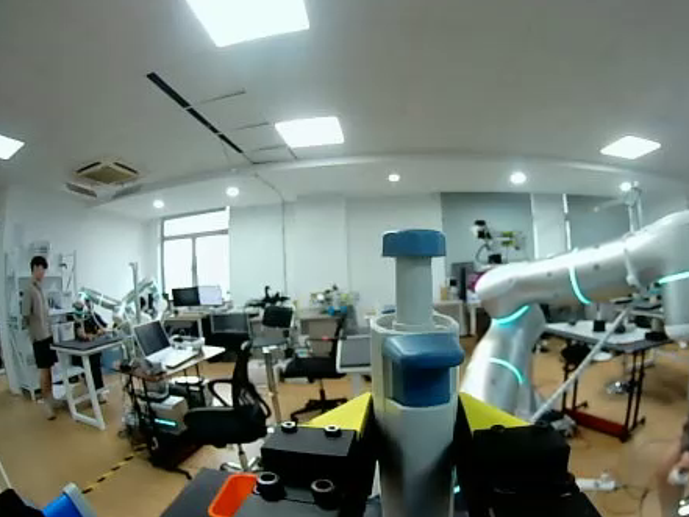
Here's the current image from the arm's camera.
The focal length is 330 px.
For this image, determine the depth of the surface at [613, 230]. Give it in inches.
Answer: 186.8 in
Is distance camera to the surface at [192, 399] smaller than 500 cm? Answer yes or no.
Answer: Yes
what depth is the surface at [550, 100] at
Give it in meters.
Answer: 2.251 m
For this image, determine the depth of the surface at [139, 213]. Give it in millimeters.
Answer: 5189 mm
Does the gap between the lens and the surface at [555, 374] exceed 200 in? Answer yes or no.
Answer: No
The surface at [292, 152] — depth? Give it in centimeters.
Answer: 370.8 cm
